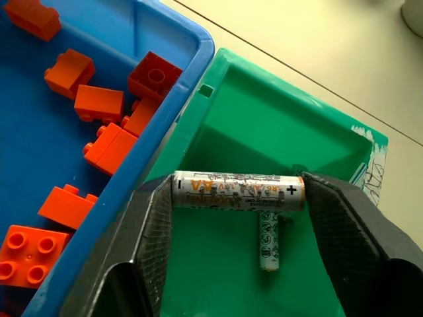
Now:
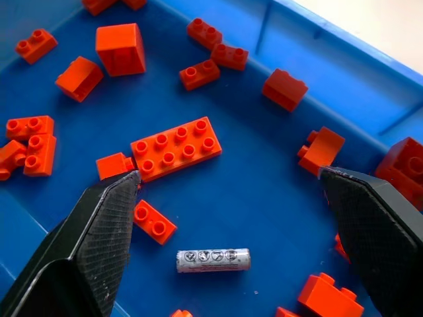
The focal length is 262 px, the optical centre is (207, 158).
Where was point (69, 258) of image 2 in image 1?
on the gripper
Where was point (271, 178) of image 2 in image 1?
[20, 105]
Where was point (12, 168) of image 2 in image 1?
out of view
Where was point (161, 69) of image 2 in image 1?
out of view
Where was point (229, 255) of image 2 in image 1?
out of view
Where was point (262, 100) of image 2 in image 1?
[12, 29]
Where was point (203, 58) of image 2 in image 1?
out of view
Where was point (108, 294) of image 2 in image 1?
on the gripper
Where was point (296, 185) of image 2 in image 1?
[49, 109]
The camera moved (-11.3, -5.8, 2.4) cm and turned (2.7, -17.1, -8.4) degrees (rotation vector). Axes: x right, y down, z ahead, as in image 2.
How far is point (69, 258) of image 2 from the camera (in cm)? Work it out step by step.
Match in image 1: it moves with the camera, so can't triangulate
Depth: about 5.5 cm
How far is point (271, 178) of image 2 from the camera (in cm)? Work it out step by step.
Match in image 1: (20, 105)
Lens distortion: small
With the camera's turn undone = (20, 105) rotated by (-2.7, 17.1, 8.4) degrees = (128, 107)
Parallax in x = 128 - 271 = -143 px
Pixels from centre = 128 - 207 = -79 px
Depth = (focal length * move right - pixels from centre * move ahead) / parallax = (262 * (-11.3) - (-79) * 2.4) / (-143) = (-2960.6 - (-189.6)) / (-143) = -2771 / (-143) = 19.4 cm
